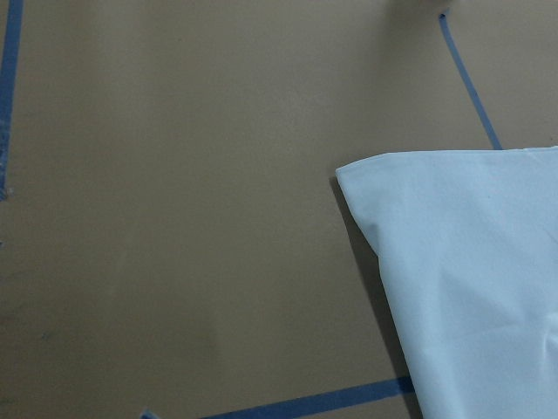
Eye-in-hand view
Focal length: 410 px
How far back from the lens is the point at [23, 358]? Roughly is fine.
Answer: about 211mm
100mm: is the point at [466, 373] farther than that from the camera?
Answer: yes
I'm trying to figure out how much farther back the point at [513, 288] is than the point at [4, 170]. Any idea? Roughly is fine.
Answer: about 54mm
